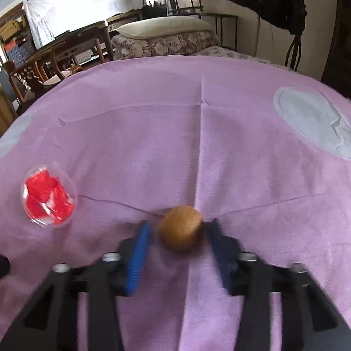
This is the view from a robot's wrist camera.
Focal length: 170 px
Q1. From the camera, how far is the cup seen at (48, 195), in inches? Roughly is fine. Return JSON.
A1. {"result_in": 5}

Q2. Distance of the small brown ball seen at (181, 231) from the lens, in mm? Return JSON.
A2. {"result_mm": 108}

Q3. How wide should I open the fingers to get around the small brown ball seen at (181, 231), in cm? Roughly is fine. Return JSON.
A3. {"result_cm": 3}

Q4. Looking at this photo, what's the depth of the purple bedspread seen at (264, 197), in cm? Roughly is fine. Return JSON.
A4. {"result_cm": 13}

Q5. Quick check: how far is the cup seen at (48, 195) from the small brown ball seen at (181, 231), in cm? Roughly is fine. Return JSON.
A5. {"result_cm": 11}

